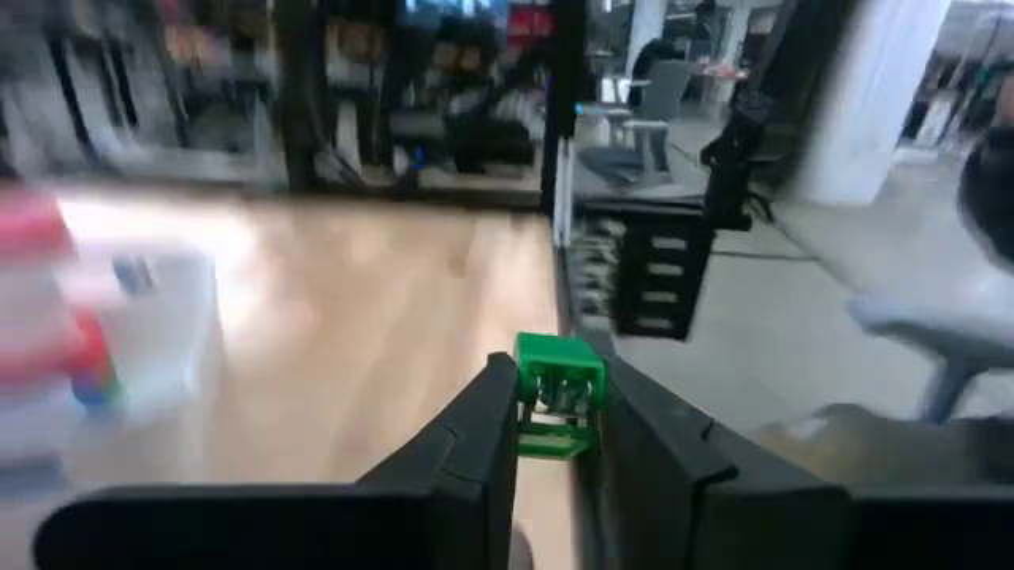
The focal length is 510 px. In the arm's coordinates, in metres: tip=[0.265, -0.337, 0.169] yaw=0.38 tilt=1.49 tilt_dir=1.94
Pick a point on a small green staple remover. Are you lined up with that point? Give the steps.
Small green staple remover: pixel (553, 395)
Spot straight below the gripper: (558, 379)
Error right in the picture ≈ -0.003 m
Error up in the picture ≈ -0.010 m
Picture right, in the arm's axes = (cos(yaw), sin(yaw)) = (cos(0.38), sin(0.38)) = (0.929, 0.371)
Picture up, in the arm's axes = (-sin(yaw), cos(yaw)) = (-0.371, 0.929)
Move = error right · picture right + error up · picture up = -0.003 · (0.929, 0.371) + (-0.010) · (-0.371, 0.929) = (0.001, -0.010) m
Target = tip + move = (0.265, -0.337) + (0.001, -0.010) = (0.266, -0.347) m
Length of the move = √(0.001² + (-0.010)²) = 0.010 m
Lined up (within 0.02 m)? 0.010 < 0.02, so yes
